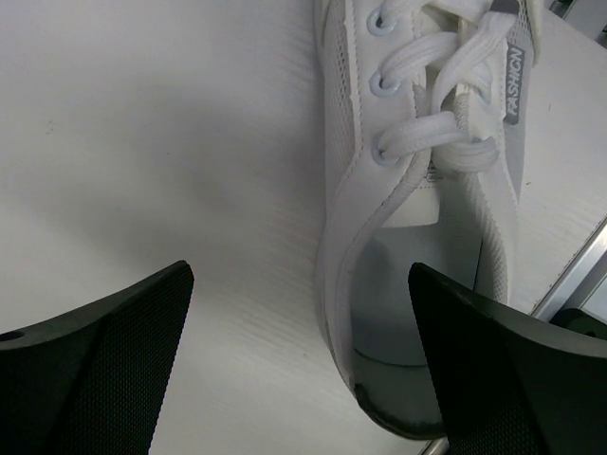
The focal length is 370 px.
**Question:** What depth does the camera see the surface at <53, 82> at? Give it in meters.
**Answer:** Around 0.176 m.

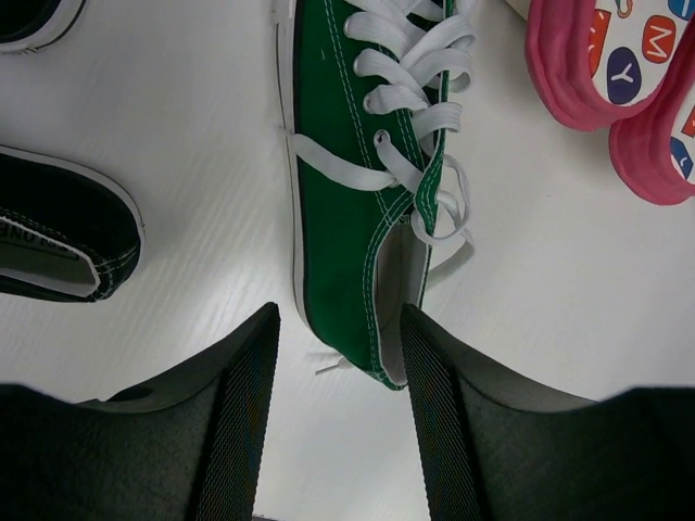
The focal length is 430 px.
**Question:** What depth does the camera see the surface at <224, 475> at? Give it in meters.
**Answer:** Around 0.080 m.

